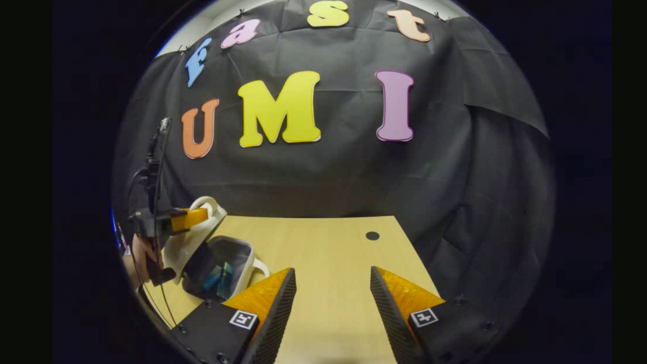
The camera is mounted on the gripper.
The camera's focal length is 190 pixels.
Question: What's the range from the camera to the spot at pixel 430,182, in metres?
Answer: 0.746 m

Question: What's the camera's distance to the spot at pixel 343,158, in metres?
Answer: 0.725 m

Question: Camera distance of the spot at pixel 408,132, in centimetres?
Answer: 67.5 cm

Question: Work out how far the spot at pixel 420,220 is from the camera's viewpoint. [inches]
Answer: 31.7 in

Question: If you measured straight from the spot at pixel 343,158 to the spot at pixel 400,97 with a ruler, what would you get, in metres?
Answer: 0.362 m

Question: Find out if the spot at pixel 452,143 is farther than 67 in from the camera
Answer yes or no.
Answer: No

